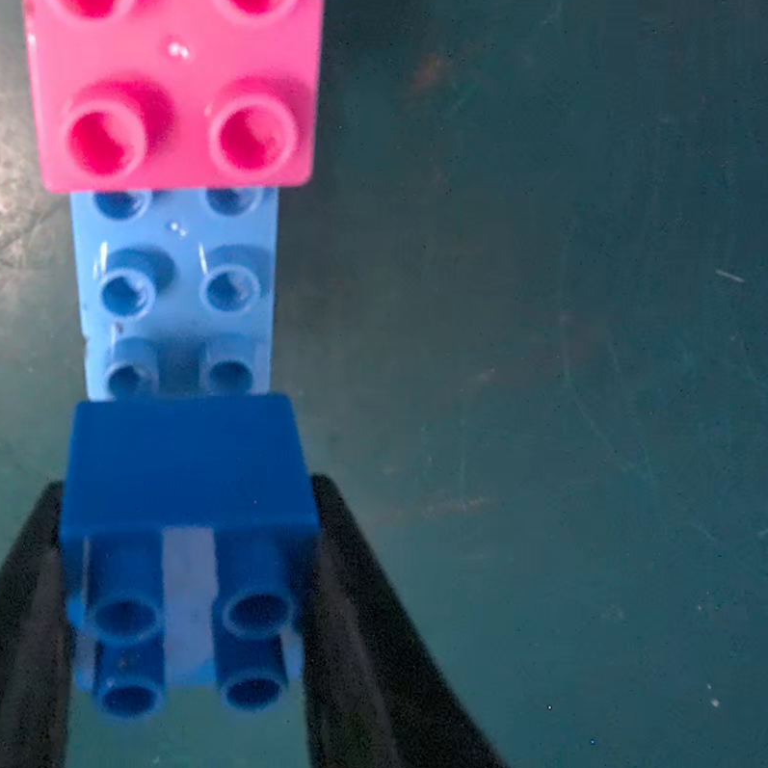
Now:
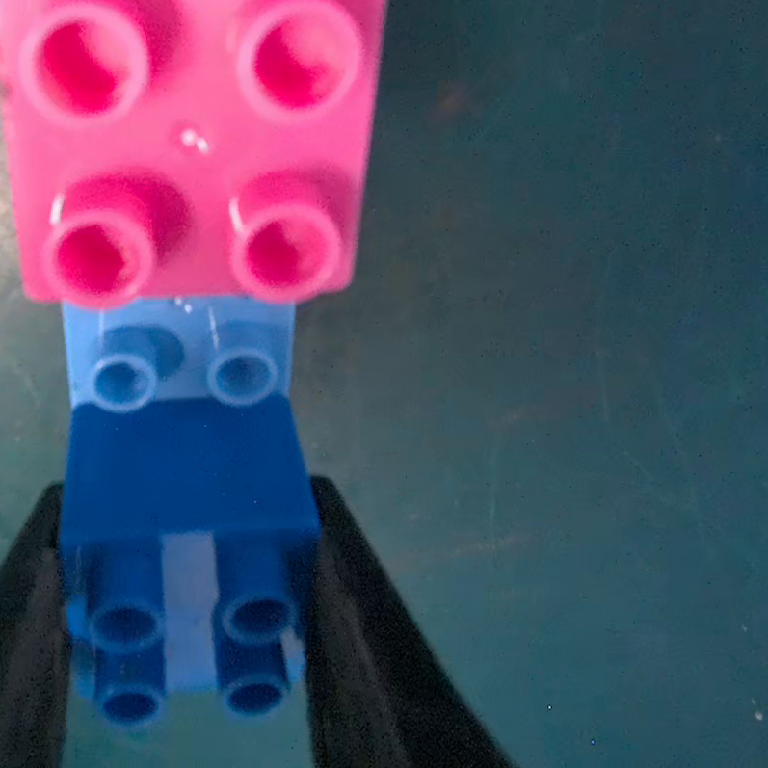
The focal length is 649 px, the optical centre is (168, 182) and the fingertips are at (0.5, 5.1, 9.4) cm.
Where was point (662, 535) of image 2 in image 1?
[621, 505]
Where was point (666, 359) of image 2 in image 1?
[623, 329]
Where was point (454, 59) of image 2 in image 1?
[433, 34]
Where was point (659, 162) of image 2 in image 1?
[614, 139]
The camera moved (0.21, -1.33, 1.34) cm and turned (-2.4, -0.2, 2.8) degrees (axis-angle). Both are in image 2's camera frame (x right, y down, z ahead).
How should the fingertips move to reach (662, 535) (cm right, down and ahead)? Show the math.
In image 1: (621, 505)
Lens distortion: small
With the camera's turn undone = (621, 505) rotated by (2.4, 0.2, -2.8) degrees = (630, 451)
Disparity in y = 451 - 535 = -84 px
Pixels from centre = 451 - 182 = 269 px
Depth = (focal length · move down - pixels from centre · move ahead) / disparity = (649 · (-1.33) - 269 · 1.34) / (-84) = (-863.17 - 360.46) / (-84) = -1223.63 / (-84) = 14.6 cm
Right of the camera ≈ 11.2 cm
Down from the camera ≈ 7.5 cm
From the fingertips = (right, down, depth) - fingertips = (11.2, 7.5, 14.6) - (0.5, 5.1, 9.4) = (10.7, 2.4, 5.2) cm
Between the fingers? no
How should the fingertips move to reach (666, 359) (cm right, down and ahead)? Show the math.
In image 1: (623, 329)
Lens distortion: small
With the camera's turn undone = (623, 329) rotated by (2.4, 0.2, -2.8) degrees = (629, 279)
Disparity in y = 279 - 359 = -80 px
Pixels from centre = 279 - 182 = 97 px
Depth = (focal length · move down - pixels from centre · move ahead) / disparity = (649 · (-1.33) - 97 · 1.34) / (-80) = (-863.17 - 129.98) / (-80) = -993.15 / (-80) = 12.4 cm
Right of the camera ≈ 9.5 cm
Down from the camera ≈ 3.2 cm
From the fingertips = (right, down, depth) - fingertips = (9.5, 3.2, 12.4) - (0.5, 5.1, 9.4) = (9.0, -1.9, 3.0) cm
Between the fingers? no
